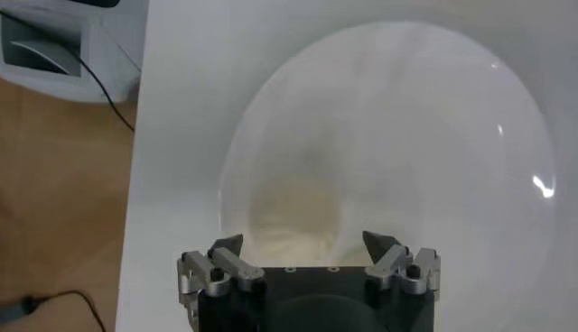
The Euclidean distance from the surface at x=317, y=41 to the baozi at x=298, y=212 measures 0.151 m.
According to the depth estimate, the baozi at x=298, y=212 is 0.265 m from the camera.
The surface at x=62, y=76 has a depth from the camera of 0.742 m.
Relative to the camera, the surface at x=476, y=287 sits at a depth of 0.299 m.
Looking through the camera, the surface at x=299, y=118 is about 0.254 m away.
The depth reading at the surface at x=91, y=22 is 0.714 m.
